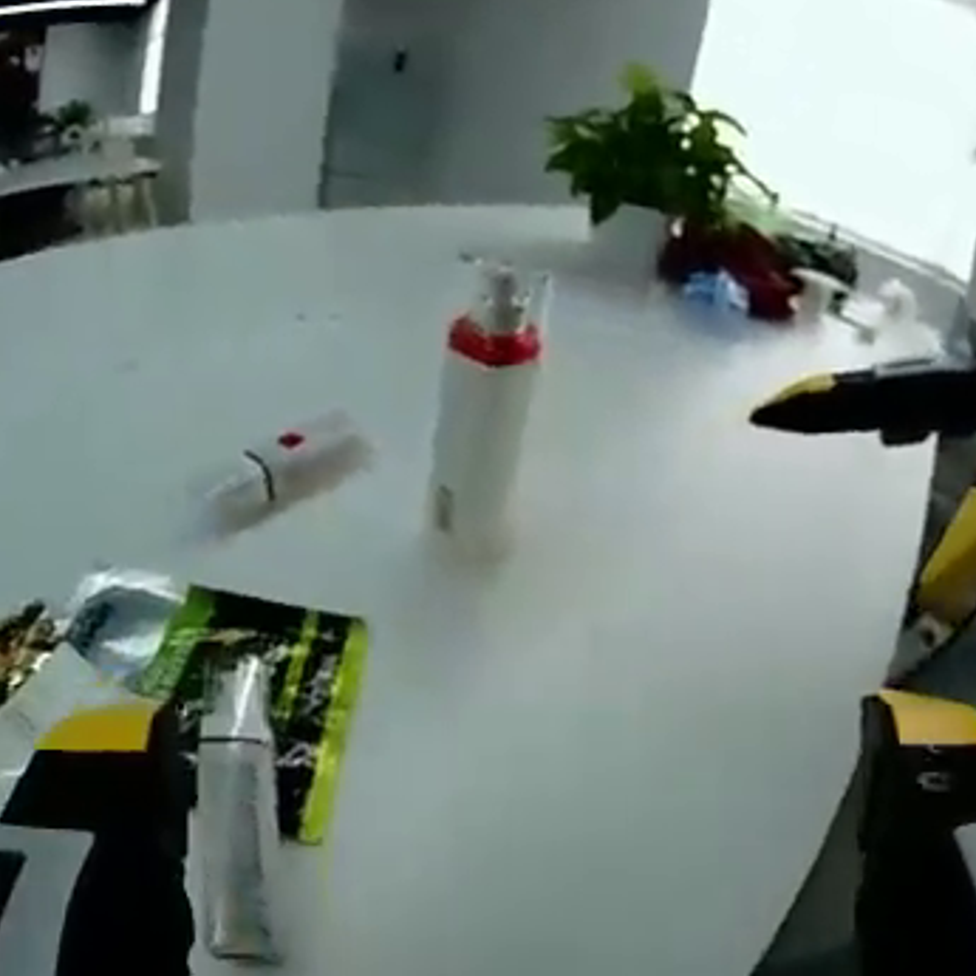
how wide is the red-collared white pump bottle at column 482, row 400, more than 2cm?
Yes.
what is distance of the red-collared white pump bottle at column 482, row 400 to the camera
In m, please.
Approximately 0.280m.
